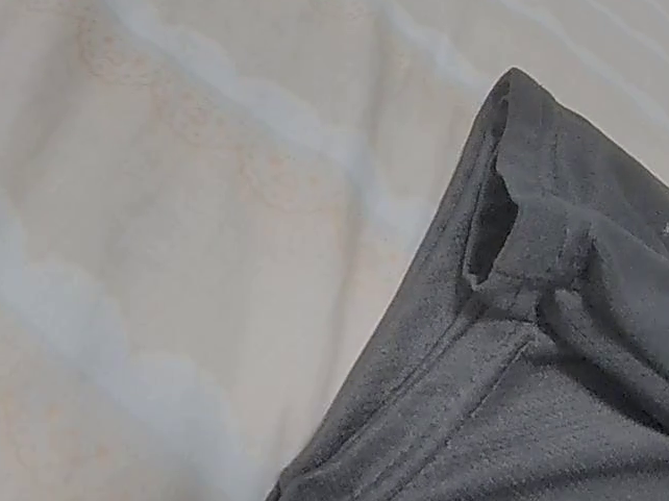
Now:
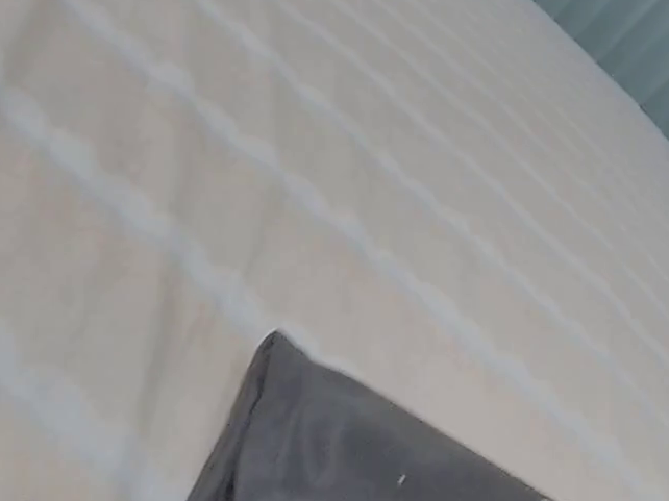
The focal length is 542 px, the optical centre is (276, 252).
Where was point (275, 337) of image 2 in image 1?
[514, 72]
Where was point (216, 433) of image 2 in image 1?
[450, 163]
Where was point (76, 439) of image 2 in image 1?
[302, 143]
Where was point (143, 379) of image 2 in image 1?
[367, 103]
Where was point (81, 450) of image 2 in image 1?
[308, 154]
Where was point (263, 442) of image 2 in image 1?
[511, 151]
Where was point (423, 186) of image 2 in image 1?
[612, 10]
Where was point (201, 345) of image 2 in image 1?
[423, 85]
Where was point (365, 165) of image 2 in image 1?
out of view
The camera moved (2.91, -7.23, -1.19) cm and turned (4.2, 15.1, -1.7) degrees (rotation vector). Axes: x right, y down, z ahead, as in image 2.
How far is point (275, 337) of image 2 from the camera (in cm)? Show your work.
In image 1: (514, 72)
Lens distortion: too large to triangulate
Depth ~ 18.9 cm
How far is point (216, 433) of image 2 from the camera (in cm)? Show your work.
In image 1: (450, 163)
Lens distortion: too large to triangulate
Depth ~ 17.1 cm
